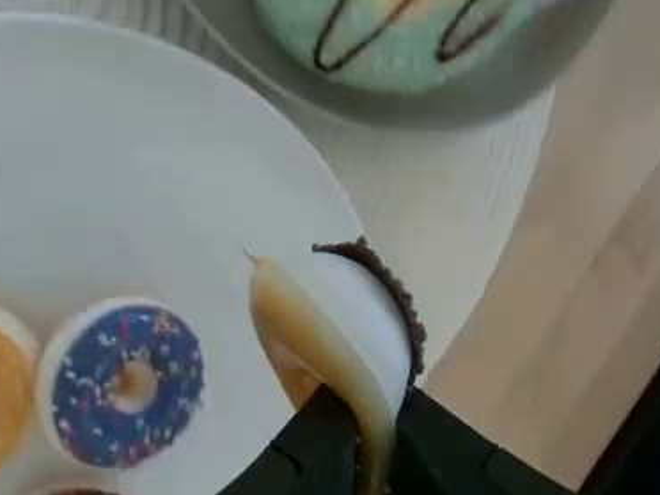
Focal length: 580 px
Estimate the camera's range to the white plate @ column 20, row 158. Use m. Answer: 0.153
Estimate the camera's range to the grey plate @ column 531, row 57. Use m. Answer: 0.199
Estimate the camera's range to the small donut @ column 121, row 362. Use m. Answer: 0.154
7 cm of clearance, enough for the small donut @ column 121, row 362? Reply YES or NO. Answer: YES.
